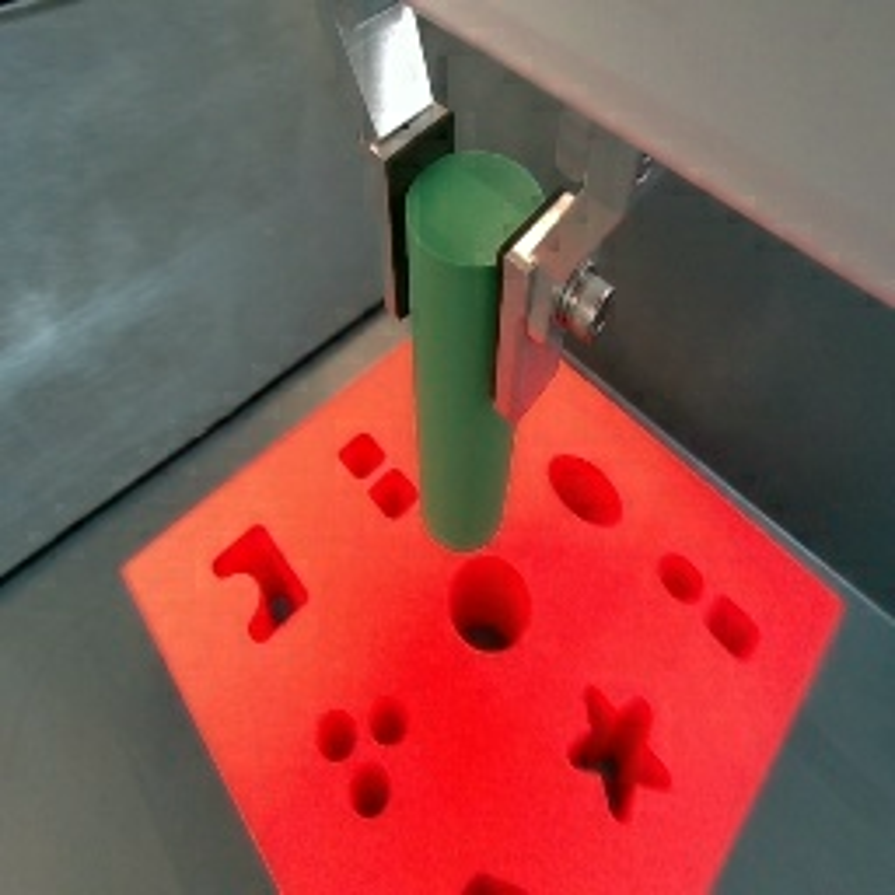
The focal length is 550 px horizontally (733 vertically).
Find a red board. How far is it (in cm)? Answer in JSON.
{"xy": [599, 697], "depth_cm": 21.7}
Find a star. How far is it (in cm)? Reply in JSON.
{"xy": [617, 749], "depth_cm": 23.0}
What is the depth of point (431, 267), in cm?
11.8
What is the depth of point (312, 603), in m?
0.234
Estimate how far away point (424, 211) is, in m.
0.122
